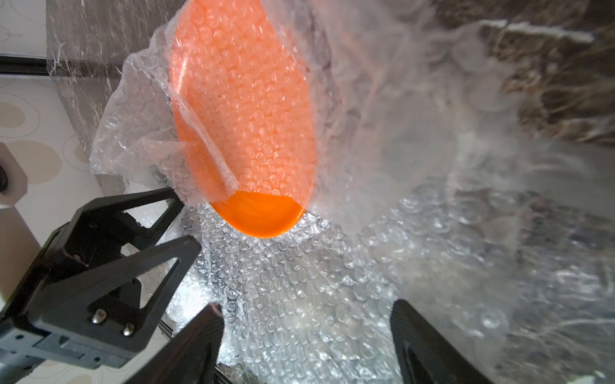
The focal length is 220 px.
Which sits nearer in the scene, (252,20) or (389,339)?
(252,20)

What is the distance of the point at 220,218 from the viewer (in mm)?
233

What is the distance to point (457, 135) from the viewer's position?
90mm

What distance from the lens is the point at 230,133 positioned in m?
0.15

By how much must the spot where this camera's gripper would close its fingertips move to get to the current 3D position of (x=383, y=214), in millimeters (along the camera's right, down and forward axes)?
(42, -38, 25)

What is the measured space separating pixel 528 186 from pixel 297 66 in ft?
0.37

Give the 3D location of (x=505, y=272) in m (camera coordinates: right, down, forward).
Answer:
(0.088, 0.034, 0.095)

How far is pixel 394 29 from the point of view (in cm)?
9.2

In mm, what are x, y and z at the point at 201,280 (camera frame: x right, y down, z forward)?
(-131, 106, 269)

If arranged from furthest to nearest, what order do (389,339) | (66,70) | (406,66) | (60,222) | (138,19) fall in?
1. (60,222)
2. (66,70)
3. (138,19)
4. (389,339)
5. (406,66)

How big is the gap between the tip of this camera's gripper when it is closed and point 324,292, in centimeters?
8.0

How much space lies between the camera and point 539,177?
79mm

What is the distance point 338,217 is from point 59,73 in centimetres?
71.2

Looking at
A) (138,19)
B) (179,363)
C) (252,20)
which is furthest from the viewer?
(138,19)

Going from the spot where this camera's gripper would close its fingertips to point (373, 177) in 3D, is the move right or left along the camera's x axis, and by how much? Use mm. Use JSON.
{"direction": "right", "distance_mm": 36}

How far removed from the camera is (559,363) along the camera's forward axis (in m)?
0.09

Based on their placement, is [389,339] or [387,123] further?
[389,339]

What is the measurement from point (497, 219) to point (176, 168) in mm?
203

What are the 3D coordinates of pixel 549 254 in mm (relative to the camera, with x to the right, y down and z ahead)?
(95, 23, 84)

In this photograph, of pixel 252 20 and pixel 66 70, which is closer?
pixel 252 20

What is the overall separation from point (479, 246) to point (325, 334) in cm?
14.3

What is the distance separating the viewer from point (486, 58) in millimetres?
78

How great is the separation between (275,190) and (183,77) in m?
0.10

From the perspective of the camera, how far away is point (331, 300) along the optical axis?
168 mm

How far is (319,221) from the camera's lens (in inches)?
5.93

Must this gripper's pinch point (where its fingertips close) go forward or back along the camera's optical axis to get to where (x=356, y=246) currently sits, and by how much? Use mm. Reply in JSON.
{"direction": "forward", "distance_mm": 43}
